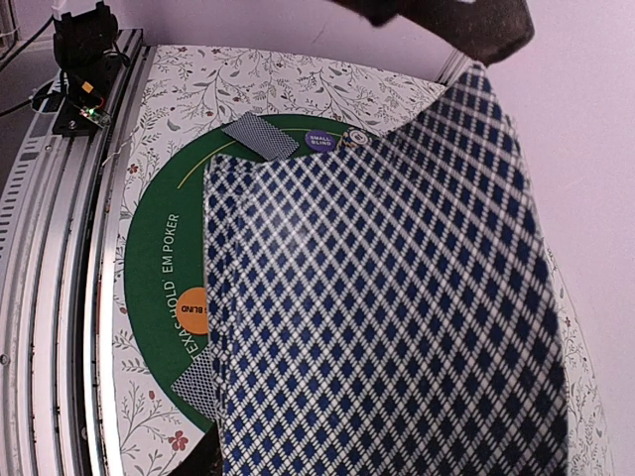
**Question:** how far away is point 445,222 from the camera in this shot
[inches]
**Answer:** 2.1

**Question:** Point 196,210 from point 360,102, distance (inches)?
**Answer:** 14.5

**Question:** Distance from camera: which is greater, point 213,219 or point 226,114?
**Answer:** point 226,114

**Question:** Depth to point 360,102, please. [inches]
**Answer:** 22.8

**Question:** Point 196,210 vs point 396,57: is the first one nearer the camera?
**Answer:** yes

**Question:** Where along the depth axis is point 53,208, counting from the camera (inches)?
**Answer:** 12.3

